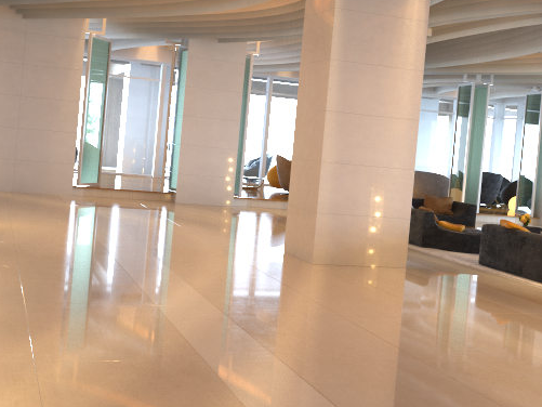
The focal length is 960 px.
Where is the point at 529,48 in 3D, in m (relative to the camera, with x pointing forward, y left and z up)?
(17.12, -4.72, 2.85)

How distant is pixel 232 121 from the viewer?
21.1 meters

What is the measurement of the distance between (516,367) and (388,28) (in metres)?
6.19

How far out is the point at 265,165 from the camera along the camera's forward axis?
29.1 metres

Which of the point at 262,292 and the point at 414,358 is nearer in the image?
the point at 414,358

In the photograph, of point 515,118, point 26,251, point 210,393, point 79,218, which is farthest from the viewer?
point 515,118

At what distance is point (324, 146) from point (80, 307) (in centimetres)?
470

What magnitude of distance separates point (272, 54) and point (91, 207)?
26.5 feet

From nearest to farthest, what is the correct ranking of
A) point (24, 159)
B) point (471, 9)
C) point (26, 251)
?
1. point (26, 251)
2. point (471, 9)
3. point (24, 159)

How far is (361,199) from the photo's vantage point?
11853mm

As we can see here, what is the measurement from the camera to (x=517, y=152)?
29.9 m

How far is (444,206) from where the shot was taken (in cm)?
1934

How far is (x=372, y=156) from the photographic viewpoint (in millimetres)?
11841

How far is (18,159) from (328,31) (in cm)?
1044

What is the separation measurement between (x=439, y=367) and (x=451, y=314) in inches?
91.5

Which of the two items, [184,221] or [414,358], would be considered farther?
[184,221]

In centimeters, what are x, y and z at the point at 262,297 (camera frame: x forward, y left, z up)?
(890, 7, -86)

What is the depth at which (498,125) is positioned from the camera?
31.2 meters

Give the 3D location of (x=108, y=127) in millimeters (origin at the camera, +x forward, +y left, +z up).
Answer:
(28080, 4559, 2178)

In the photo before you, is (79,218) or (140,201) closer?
(79,218)

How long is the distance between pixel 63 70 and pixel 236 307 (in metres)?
13.3

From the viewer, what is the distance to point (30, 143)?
20.4 metres

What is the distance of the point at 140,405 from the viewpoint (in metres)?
5.07
